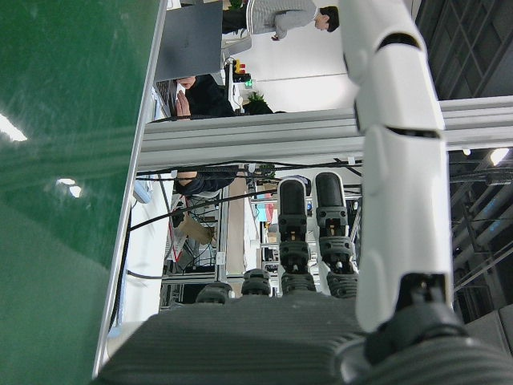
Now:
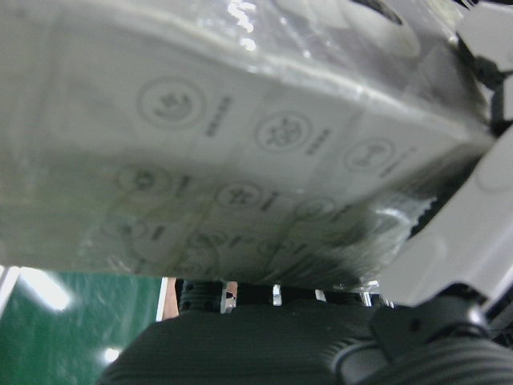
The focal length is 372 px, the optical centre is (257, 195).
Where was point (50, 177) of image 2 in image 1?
out of view
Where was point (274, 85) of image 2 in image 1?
out of view
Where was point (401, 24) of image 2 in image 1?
out of view
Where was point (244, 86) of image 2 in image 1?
out of view
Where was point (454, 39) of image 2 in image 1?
out of view
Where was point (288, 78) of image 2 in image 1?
out of view
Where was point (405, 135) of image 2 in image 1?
out of view
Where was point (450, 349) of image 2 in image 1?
on the gripper
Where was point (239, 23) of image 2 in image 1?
out of view
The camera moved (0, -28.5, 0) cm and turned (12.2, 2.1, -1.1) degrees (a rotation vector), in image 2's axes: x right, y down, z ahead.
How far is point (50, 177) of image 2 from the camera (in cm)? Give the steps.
Match in image 1: out of view, so can't triangulate
Estimated depth ≈ 8.3 cm
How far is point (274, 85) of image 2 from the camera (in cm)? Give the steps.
Match in image 1: out of view, so can't triangulate
Estimated depth ≈ 7.2 cm
